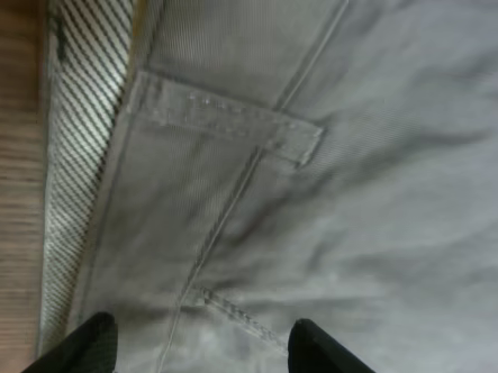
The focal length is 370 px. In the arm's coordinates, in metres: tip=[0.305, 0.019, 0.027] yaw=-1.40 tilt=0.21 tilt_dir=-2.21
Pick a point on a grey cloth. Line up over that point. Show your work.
Grey cloth: at (333, 189)
Spot straight below the gripper: (188, 247)
Error right in the picture ≈ 0.047 m
Error up in the picture ≈ 0.019 m
Picture right, in the arm's axes = (cos(yaw), sin(yaw)) = (cos(-1.40), sin(-1.40)) = (0.170, -0.985)
Picture up, in the arm's axes = (-sin(yaw), cos(yaw)) = (0.985, 0.170)
Move = error right × picture right + error up × picture up = 0.047 × (0.170, -0.985) + 0.019 × (0.985, 0.170) = (0.027, -0.043) m
Goal = tip + move = (0.305, 0.019) + (0.027, -0.043) = (0.332, -0.024) m
Length of the move = √(0.027² + (-0.043)²) = 0.051 m
Lined up already (within 0.02 m)? 0.051 ≥ 0.02, so no
